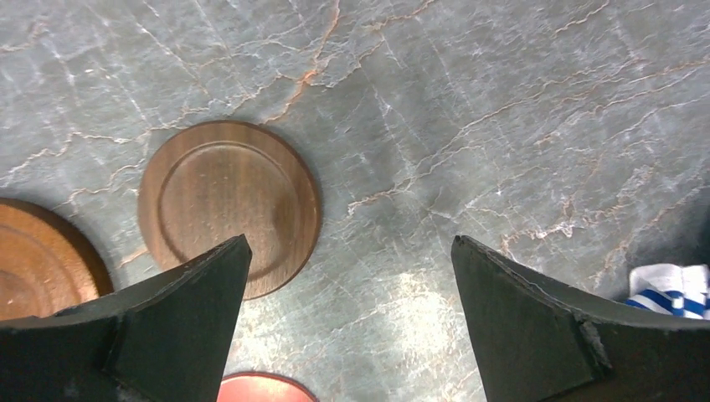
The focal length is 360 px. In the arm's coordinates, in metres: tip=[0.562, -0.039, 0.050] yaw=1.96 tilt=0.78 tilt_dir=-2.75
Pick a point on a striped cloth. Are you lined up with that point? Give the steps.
Striped cloth: at (669, 286)
Where the gripper would land if lowered vertically: (349, 228)
Error right in the picture ≈ 0.150 m
Error up in the picture ≈ -0.025 m
Picture right, in the arm's axes = (cos(yaw), sin(yaw)) = (cos(1.96), sin(1.96)) = (-0.379, 0.925)
Picture up, in the arm's axes = (-sin(yaw), cos(yaw)) = (-0.925, -0.379)
Move = error right × picture right + error up × picture up = 0.150 × (-0.379, 0.925) + (-0.025) × (-0.925, -0.379) = (-0.034, 0.148) m
Goal = tip + move = (0.562, -0.039) + (-0.034, 0.148) = (0.528, 0.109) m
Distance to move = √((-0.034)² + 0.148²) = 0.152 m
Lined up (within 0.02 m)? 0.152 ≥ 0.02, so no
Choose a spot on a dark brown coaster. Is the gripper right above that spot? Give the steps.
Dark brown coaster: at (228, 184)
Where the gripper would land if lowered vertically: (349, 228)
Error right in the picture ≈ -0.059 m
Error up in the picture ≈ 0.022 m
Picture right, in the arm's axes = (cos(yaw), sin(yaw)) = (cos(1.96), sin(1.96)) = (-0.379, 0.925)
Picture up, in the arm's axes = (-sin(yaw), cos(yaw)) = (-0.925, -0.379)
Move = error right × picture right + error up × picture up = -0.059 × (-0.379, 0.925) + 0.022 × (-0.925, -0.379) = (0.002, -0.063) m
Goal = tip + move = (0.562, -0.039) + (0.002, -0.063) = (0.564, -0.102) m
Distance to move = √(0.002² + (-0.063)²) = 0.063 m
Lined up (within 0.02 m)? 0.063 ≥ 0.02, so no
